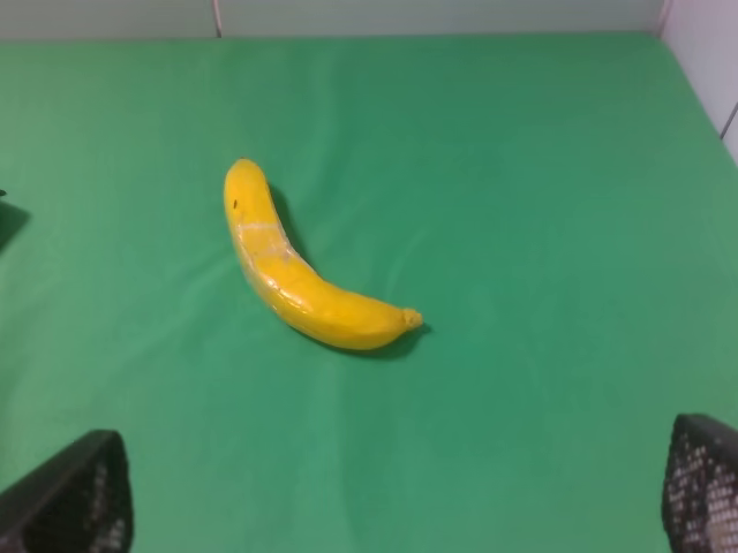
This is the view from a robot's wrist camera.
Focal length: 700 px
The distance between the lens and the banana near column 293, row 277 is 43.2 cm.
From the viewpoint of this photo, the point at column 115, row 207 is 50.9 cm away.
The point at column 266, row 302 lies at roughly 44.1 cm from the camera.
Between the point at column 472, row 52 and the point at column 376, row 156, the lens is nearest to the point at column 376, row 156.
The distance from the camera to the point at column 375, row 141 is 56.8 cm.
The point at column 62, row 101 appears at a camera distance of 58.5 cm.
